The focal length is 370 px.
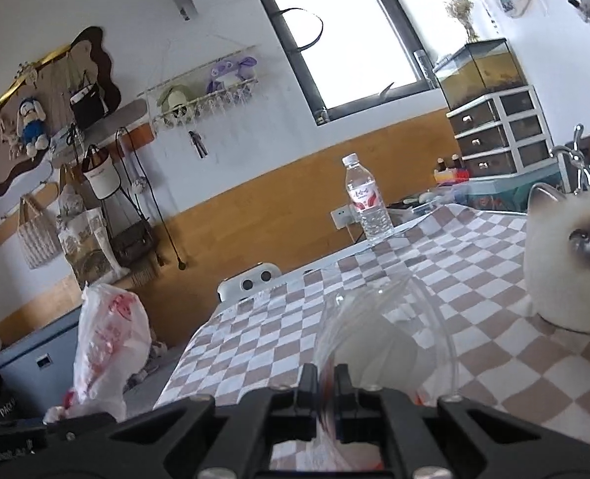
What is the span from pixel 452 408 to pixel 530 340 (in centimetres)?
23.3

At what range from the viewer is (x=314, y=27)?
5.245 ft

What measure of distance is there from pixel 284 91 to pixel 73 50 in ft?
3.86

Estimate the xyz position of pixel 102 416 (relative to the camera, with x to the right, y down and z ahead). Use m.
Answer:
(-0.117, 0.099, 0.178)

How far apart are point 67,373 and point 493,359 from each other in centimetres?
155.1

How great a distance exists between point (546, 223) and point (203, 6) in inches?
68.39

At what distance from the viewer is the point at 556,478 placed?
4.1 cm

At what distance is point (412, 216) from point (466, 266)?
827mm

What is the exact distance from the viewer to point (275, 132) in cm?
156.2

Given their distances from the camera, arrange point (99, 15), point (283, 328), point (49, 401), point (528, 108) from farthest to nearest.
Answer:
1. point (99, 15)
2. point (49, 401)
3. point (528, 108)
4. point (283, 328)

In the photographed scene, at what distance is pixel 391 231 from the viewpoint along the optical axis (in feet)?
2.50

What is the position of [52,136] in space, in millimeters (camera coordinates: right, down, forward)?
(-1228, -551, 1518)

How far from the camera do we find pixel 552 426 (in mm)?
153

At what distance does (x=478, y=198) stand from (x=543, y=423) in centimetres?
113.9

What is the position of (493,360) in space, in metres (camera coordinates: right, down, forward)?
(0.156, 0.093, 0.247)

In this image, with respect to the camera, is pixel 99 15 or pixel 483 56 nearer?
pixel 483 56

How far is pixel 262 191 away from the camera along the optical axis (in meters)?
1.57

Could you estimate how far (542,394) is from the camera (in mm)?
183

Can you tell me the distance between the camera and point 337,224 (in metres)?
1.58

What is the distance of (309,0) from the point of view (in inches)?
62.50

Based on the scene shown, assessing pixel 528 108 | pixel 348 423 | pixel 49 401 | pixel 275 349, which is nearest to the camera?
pixel 348 423

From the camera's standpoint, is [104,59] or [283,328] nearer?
[283,328]
